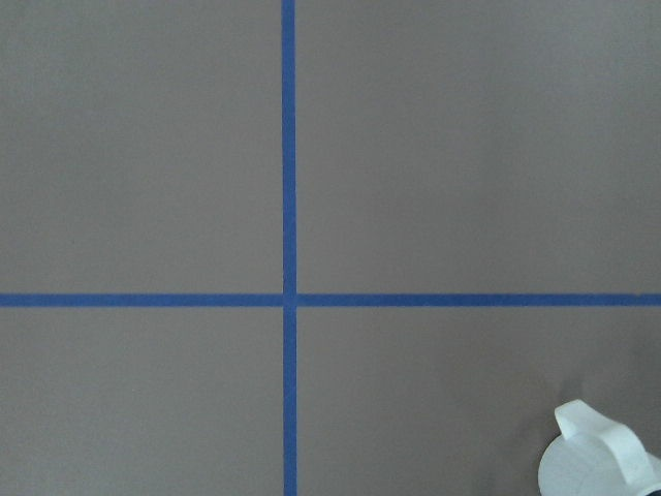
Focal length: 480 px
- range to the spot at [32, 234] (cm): 35
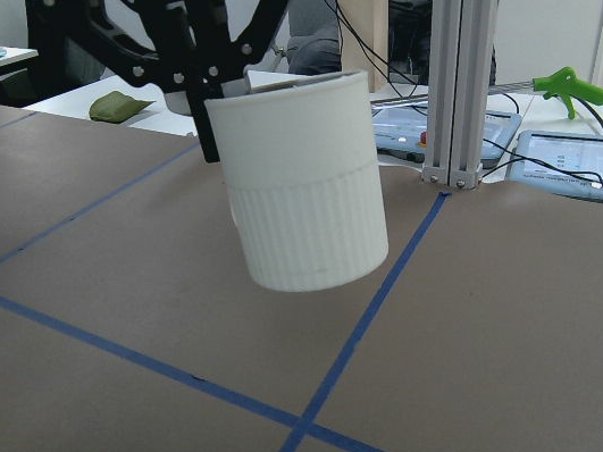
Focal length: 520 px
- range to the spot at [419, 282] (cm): 49
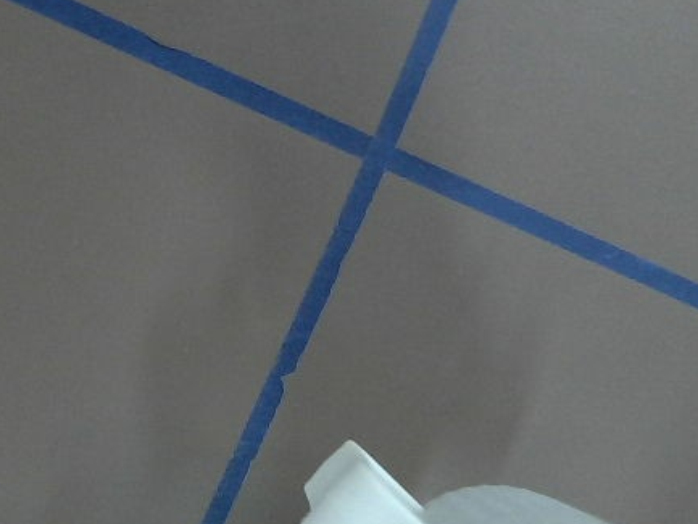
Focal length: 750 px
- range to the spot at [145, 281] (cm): 31
